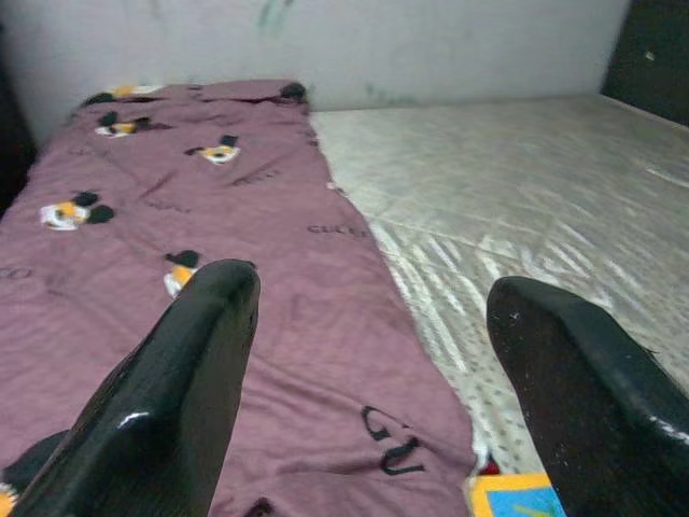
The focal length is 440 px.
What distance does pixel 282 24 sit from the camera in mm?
1206

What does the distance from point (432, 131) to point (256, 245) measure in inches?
28.09

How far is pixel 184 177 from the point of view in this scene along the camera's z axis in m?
0.884

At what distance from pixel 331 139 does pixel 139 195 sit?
0.512 metres

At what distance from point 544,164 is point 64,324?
1019 mm

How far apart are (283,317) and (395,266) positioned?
21.5cm

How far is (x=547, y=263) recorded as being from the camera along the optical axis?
2.336ft

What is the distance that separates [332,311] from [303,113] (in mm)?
767

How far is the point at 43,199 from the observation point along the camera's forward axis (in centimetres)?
80.7

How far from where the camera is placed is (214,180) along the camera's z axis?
875 mm

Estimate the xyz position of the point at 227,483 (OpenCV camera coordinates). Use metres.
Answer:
(-0.104, 0.200, 0.385)

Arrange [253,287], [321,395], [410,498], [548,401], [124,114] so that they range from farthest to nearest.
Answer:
1. [124,114]
2. [321,395]
3. [410,498]
4. [253,287]
5. [548,401]

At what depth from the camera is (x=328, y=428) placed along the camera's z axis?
0.432m

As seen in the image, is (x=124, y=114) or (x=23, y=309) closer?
(x=23, y=309)

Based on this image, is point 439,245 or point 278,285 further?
point 439,245

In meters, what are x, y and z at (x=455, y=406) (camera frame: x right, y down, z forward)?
(0.115, 0.156, 0.453)

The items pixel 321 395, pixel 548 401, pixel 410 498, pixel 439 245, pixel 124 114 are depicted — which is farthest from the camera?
pixel 124 114

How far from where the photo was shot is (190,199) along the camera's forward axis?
81.9 cm

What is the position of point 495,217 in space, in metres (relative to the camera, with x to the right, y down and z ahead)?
(0.288, -0.077, 0.832)

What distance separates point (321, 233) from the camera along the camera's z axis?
731 mm

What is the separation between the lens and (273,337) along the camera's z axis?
1.771 feet

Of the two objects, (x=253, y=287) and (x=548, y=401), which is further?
(x=253, y=287)
